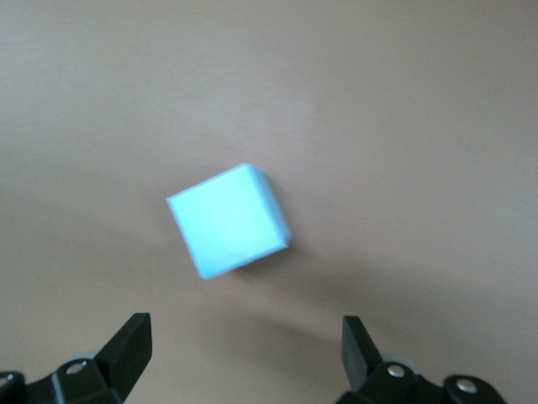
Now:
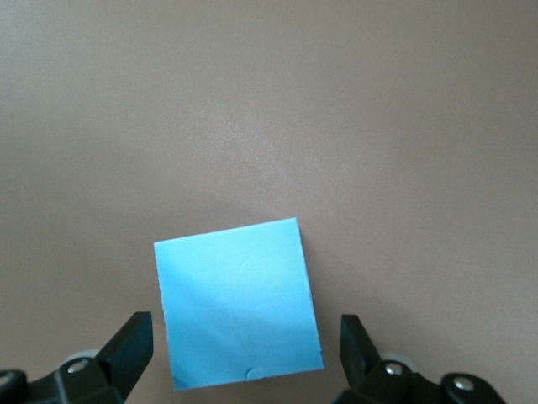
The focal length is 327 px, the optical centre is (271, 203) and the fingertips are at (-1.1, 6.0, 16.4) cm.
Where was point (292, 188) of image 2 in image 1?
[250, 136]
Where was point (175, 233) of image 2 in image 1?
[179, 189]
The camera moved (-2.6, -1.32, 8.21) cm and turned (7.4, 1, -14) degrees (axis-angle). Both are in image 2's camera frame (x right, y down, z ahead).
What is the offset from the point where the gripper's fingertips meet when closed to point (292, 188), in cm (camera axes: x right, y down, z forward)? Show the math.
In image 1: (250, 136)
Lens distortion: small
Corrected for the turn = (250, 136) rotated by (-7.4, -1, 14) degrees = (256, 175)
Shift in x = 256 - 292 = -36 px
Pixels from centre = 256 - 271 = -15 px
Depth = (focal length * move right - pixels from centre * move ahead) / shift = (327 * (-2.6) - (-15) * 8.21) / (-36) = (-850.2 - (-123.15)) / (-36) = -727.05 / (-36) = 20.2 cm
Right of the camera = (x - centre x) * depth / focal length = (292 - 271) * 20.2 / 327 = 1.3 cm
Down from the camera = (y - centre y) * depth / focal length = (188 - 203) * 20.2 / 327 = -0.9 cm
Offset = (right, down, depth) - fingertips = (1.3, -0.9, 20.2) - (-1.1, 6.0, 16.4) = (2.4, -6.9, 3.8) cm
Would the fingertips close on that exact spot? no
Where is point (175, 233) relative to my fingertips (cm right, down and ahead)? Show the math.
In image 1: (179, 189)
Lens distortion: small
Corrected for the turn = (179, 189) rotated by (-7.4, -1, 14) degrees = (174, 208)
Shift in y = 208 - 233 = -25 px
Pixels from centre = 208 - 203 = 5 px
Depth = (focal length * move down - pixels from centre * move ahead) / shift = (327 * (-1.32) - 5 * 8.21) / (-25) = (-431.64 - 41.05) / (-25) = -472.69 / (-25) = 18.9 cm
Right of the camera = (x - centre x) * depth / focal length = (175 - 271) * 18.9 / 327 = -5.5 cm
Down from the camera = (y - centre y) * depth / focal length = (233 - 203) * 18.9 / 327 = 1.7 cm
Offset = (right, down, depth) - fingertips = (-5.5, 1.7, 18.9) - (-1.1, 6.0, 16.4) = (-4.4, -4.3, 2.5) cm
Would the fingertips close on that exact spot? no
